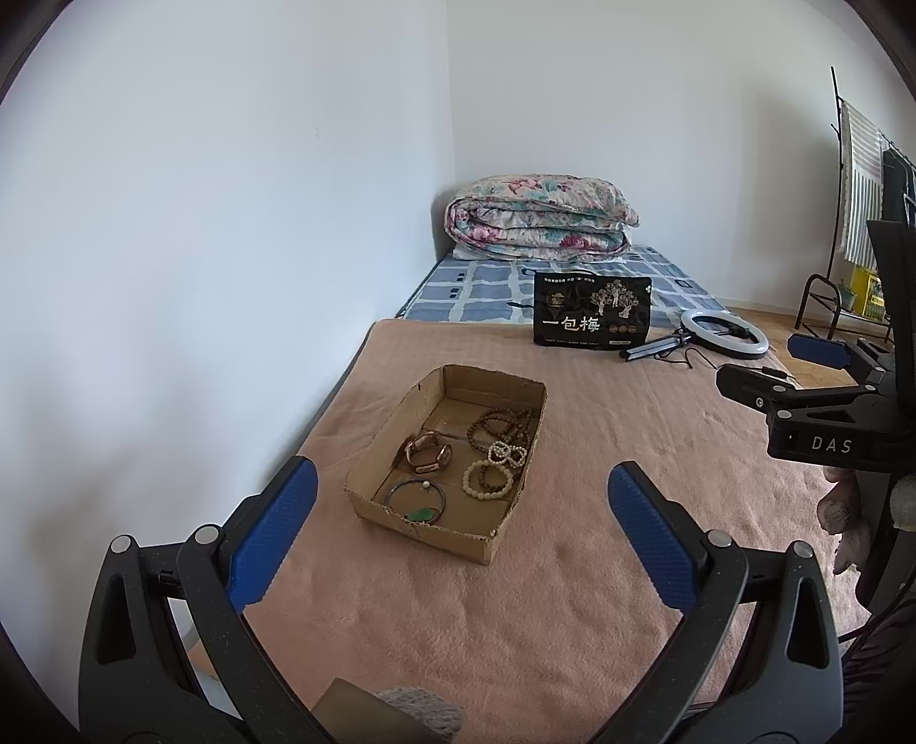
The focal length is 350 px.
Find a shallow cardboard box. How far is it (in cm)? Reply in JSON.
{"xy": [446, 401], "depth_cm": 53.8}
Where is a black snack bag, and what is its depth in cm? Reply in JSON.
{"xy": [587, 311], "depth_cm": 64.1}
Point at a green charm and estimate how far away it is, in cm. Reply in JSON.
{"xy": [421, 513], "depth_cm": 36.4}
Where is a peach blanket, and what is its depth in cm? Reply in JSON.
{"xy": [539, 641], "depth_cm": 23.7}
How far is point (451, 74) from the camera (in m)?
1.299
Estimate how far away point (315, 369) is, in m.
0.543
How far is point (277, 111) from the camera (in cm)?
35.1
